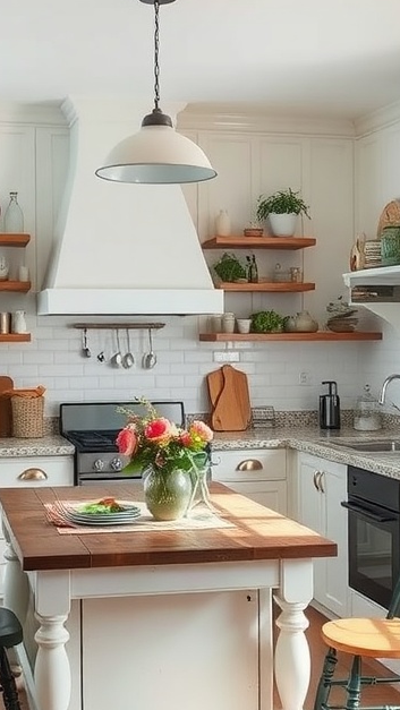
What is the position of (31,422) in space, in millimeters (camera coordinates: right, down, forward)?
(-927, 373, 5779)

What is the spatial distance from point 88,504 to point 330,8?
2190 mm

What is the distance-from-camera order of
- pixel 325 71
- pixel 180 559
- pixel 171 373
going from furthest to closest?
pixel 171 373, pixel 325 71, pixel 180 559

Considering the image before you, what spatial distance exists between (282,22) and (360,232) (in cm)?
216

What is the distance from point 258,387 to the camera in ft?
20.9

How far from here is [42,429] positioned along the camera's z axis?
5854 mm

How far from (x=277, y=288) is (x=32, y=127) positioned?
1663mm

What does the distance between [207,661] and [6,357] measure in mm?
2993

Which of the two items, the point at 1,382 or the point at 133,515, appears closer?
the point at 133,515

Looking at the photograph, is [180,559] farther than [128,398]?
No

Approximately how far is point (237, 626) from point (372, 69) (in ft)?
9.74

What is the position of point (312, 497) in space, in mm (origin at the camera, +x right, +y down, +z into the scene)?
(579, 738, 5483)

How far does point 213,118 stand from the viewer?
6201 mm

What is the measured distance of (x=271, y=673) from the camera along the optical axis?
347 centimetres

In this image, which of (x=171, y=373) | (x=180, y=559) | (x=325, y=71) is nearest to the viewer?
(x=180, y=559)

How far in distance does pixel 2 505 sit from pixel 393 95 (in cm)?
321

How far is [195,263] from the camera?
5.81m

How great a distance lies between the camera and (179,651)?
3384mm

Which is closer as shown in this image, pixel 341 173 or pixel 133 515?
pixel 133 515

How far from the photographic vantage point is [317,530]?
540 cm

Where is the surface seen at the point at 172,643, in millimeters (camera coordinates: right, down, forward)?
(-87, 929, 3383)

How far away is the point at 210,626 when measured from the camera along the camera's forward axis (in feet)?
11.2

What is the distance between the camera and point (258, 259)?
20.9 feet
